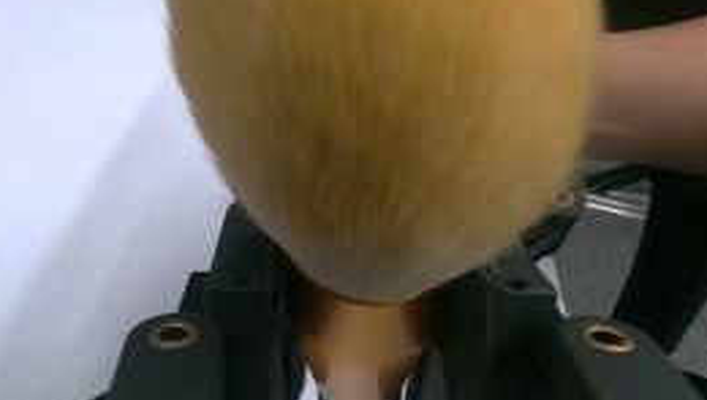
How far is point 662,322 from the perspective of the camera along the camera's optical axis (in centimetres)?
48.5

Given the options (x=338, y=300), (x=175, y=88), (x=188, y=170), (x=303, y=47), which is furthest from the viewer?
(x=175, y=88)

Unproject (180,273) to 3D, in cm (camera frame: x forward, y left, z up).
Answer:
(26.8, 8.0, -3.4)

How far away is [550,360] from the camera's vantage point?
7.6 centimetres

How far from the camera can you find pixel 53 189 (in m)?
0.287

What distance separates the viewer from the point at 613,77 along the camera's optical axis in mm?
250

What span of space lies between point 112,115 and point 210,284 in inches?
11.44

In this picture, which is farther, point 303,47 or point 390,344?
point 390,344

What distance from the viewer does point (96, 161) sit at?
0.307 meters

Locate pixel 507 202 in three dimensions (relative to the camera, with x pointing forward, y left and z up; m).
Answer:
(0.065, -0.016, 0.000)

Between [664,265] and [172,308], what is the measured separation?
0.370m

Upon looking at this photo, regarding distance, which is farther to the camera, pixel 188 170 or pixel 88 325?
pixel 188 170

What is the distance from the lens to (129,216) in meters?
0.285

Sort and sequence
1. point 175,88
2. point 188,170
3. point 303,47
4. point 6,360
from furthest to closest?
point 175,88, point 188,170, point 6,360, point 303,47

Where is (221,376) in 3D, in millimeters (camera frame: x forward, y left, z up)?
(65, 15, -20)

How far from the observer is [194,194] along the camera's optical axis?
306mm

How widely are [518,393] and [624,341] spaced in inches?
0.61

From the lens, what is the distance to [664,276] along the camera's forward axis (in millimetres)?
462

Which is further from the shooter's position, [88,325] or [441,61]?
[88,325]

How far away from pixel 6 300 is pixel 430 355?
0.697 feet

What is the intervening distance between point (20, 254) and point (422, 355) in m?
0.226

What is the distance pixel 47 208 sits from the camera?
278 millimetres
